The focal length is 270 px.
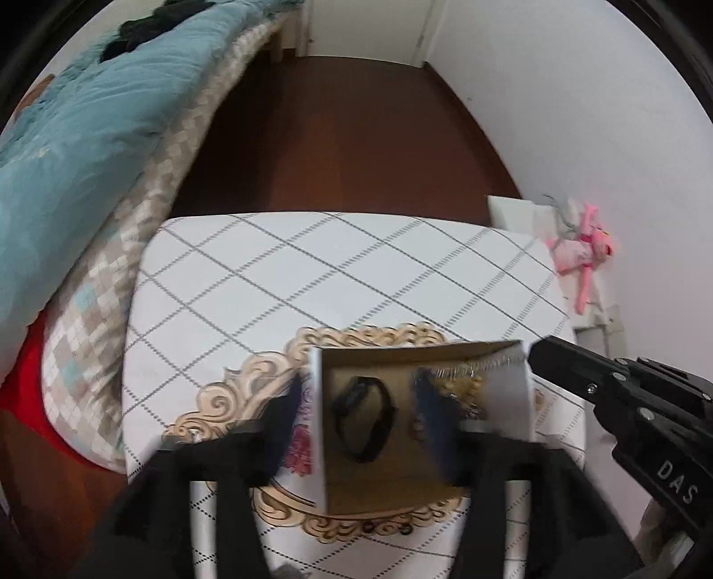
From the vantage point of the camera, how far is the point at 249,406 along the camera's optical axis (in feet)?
0.71

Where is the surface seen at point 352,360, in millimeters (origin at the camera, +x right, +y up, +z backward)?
(-4, -46, -215)

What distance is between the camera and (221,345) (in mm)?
231

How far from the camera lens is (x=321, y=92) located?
1111mm

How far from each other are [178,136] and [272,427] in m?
0.49

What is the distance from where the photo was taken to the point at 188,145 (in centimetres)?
34.8

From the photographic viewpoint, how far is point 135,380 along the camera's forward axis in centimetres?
20.0

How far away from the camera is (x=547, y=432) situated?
0.808 feet

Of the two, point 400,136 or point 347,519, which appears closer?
point 347,519

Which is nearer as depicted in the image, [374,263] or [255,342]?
[255,342]

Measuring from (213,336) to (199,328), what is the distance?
0.058ft

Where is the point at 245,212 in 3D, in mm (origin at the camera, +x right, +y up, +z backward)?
(-362, 291, -793)

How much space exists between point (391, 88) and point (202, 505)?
1820 mm

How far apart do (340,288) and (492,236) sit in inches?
8.65

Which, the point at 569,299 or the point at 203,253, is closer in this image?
the point at 203,253

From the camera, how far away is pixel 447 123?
3.844 ft

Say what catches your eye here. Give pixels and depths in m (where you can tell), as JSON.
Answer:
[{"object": "white diamond-pattern cloth", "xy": [311, 275], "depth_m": 0.269}, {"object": "teal blanket", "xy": [88, 124]}, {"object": "cream scroll-edged ornate mat", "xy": [250, 392], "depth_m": 0.222}]

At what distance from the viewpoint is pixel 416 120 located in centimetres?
112.4
